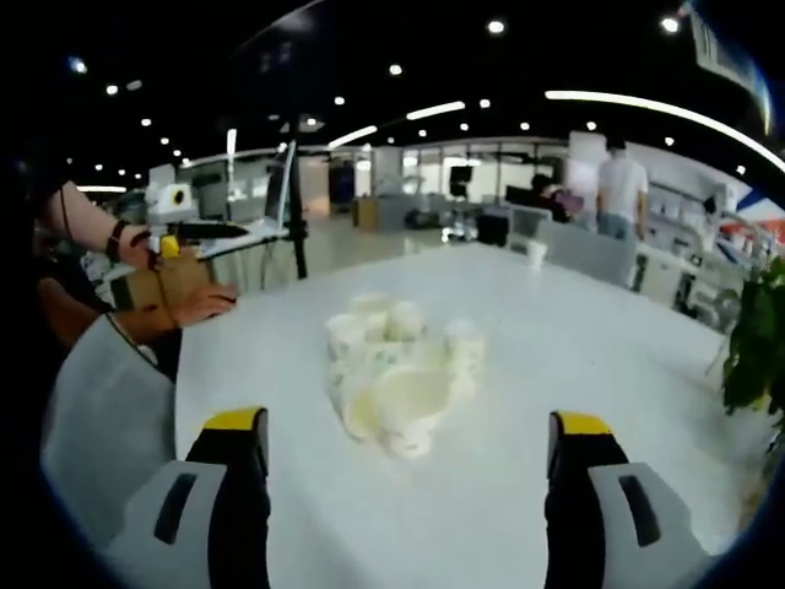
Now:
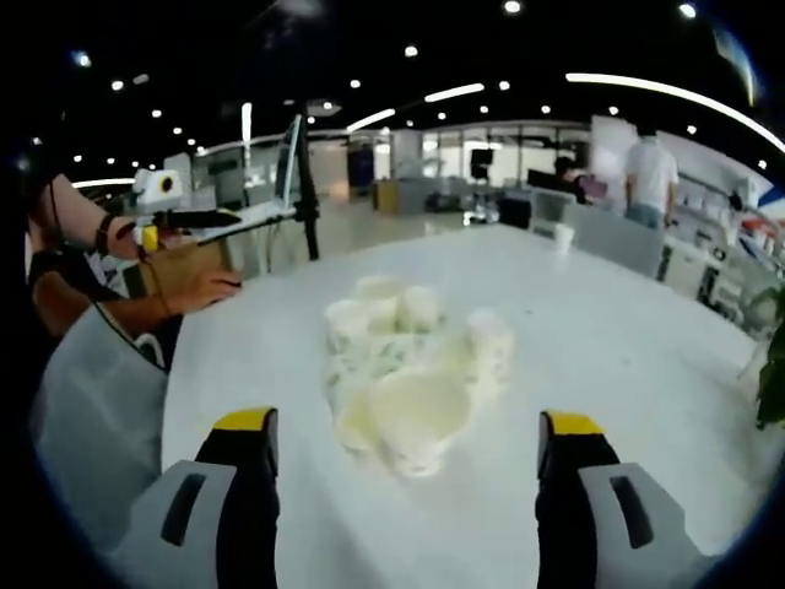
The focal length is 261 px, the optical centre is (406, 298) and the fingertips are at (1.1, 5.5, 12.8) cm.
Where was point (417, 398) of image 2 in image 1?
[410, 389]
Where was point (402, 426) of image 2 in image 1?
[398, 412]
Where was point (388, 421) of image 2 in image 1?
[386, 409]
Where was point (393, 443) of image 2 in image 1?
[389, 427]
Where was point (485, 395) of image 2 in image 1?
[463, 390]
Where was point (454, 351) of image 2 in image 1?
[436, 355]
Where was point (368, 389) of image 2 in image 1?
[368, 386]
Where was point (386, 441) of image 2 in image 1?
[384, 427]
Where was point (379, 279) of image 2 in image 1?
[371, 295]
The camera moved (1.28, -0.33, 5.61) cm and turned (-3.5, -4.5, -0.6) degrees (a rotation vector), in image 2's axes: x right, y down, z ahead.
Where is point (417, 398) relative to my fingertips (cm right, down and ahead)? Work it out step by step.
In image 1: (410, 389)
Lens distortion: small
Without the rotation = (410, 389) rotated by (3.5, 4.5, 0.6) degrees = (429, 372)
Parallax in y = 372 − 398 = -26 px
Pixels from centre = 372 − 298 = 74 px
Depth = (focal length × move down − pixels from centre × move ahead) / parallax = (261 × (-0.33) − 74 × 5.61) / (-26) = (-86.13 − 415.14) / (-26) = -501.27 / (-26) = 19.3 cm
Right of the camera ≈ 0.9 cm
Down from the camera ≈ 7.8 cm
Offset = (right, down, depth) − fingertips = (0.9, 7.8, 19.3) − (1.1, 5.5, 12.8) = (-0.2, 2.3, 6.5) cm
Would the fingertips close on that exact spot? no
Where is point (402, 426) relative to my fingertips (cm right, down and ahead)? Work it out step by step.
In image 1: (398, 412)
Lens distortion: too large to triangulate
Depth by eye ≈ 16.1 cm
Right of the camera ≈ -0.2 cm
Down from the camera ≈ 8.6 cm
Offset = (right, down, depth) − fingertips = (-0.2, 8.6, 16.1) − (1.1, 5.5, 12.8) = (-1.3, 3.1, 3.3) cm
Would the fingertips close on that exact spot? no
